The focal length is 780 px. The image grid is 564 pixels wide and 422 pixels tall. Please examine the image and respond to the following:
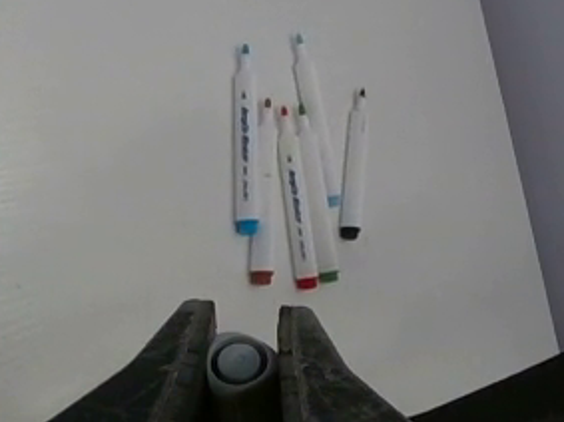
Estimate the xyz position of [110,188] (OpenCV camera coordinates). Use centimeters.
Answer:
(-8.1, -1.1, 36.8)

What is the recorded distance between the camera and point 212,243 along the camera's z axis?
415mm

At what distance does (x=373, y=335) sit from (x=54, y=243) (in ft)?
0.815

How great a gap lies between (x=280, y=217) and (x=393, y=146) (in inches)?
5.91

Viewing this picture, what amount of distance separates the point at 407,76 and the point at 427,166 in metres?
0.071

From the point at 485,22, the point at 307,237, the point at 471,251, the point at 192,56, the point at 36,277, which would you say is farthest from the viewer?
the point at 485,22

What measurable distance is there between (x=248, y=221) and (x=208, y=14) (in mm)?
119

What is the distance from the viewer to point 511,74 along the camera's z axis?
0.783 meters

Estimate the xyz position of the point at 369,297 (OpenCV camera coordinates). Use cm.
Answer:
(5.9, 5.8, 52.1)

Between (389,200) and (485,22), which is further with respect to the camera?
(485,22)

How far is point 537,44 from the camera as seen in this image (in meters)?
0.764

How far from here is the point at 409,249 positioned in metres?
0.571

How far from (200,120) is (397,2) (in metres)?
0.262

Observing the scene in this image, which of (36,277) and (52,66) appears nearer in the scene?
(36,277)

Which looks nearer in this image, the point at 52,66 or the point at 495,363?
the point at 52,66

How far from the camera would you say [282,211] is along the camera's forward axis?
0.465m

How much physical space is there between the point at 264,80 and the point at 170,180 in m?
0.105

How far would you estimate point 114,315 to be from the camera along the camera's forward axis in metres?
0.358

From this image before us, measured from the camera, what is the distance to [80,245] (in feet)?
1.147

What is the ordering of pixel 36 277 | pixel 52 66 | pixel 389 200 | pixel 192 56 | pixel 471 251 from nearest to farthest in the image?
pixel 36 277
pixel 52 66
pixel 192 56
pixel 389 200
pixel 471 251

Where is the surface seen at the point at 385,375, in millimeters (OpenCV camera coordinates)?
(70, 111, 522)

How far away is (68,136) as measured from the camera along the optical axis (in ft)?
1.163

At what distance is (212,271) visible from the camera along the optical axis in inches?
16.19
